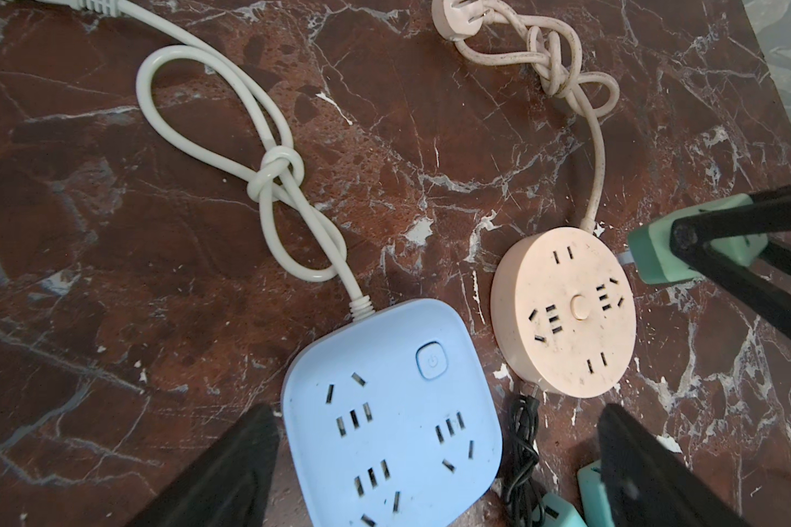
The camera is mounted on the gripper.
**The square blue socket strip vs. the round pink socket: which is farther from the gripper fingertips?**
The round pink socket

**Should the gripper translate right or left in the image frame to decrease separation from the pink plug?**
Right

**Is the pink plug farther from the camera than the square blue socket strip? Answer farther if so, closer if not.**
Farther

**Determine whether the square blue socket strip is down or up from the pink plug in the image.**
Down

